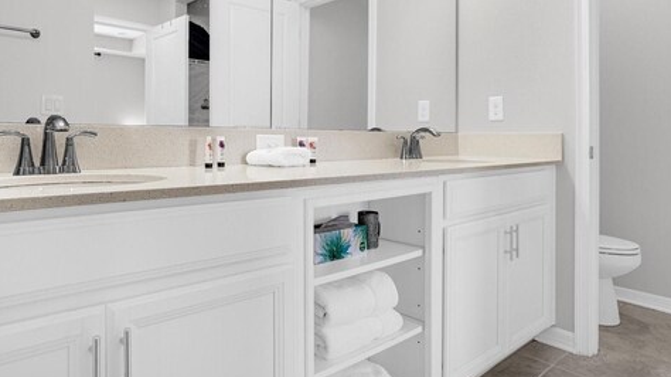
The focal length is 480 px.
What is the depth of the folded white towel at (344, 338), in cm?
137.7
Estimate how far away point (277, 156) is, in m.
1.549
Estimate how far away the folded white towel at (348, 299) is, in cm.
140.0
